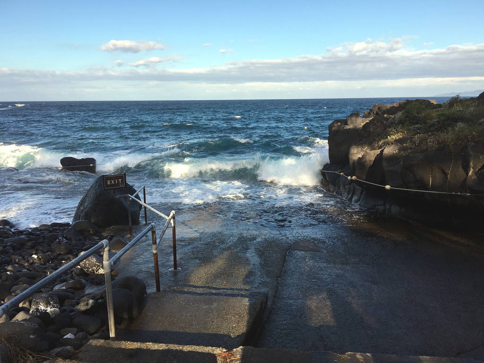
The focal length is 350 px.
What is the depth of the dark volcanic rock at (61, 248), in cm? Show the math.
Opposite edges: (52, 248), (71, 248)
Actual size ≈ 40.0 cm
Size in the image = 71 − 52 = 19 px
Depth = focal length × actual size / size in the image = 350 × 40.0 / 19 = 736.8 cm
